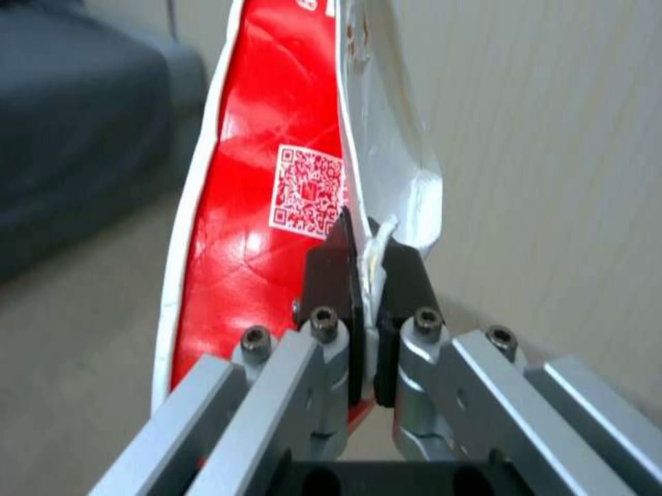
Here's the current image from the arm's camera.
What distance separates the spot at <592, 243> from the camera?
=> 618 millimetres
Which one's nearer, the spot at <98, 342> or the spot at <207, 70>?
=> The spot at <98, 342>
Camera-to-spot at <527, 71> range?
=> 583 millimetres
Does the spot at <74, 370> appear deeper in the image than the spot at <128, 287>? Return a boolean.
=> False
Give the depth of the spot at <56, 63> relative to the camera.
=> 638 millimetres
